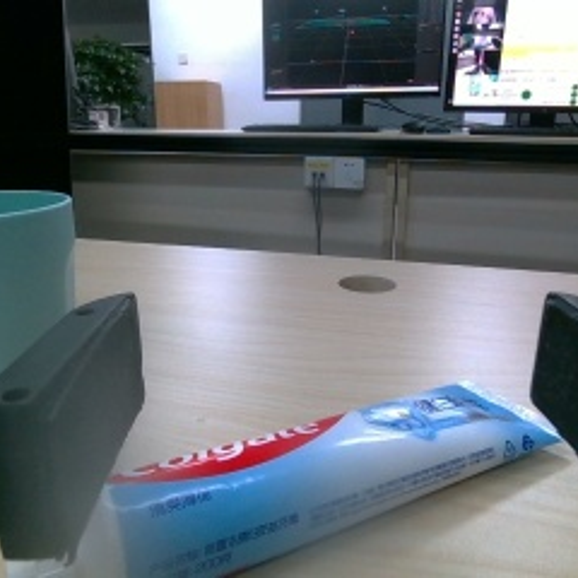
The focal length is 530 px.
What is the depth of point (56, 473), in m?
0.065
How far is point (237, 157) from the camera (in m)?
1.519
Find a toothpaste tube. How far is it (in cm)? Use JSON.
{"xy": [198, 514], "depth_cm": 14.8}
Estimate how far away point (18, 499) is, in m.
0.063
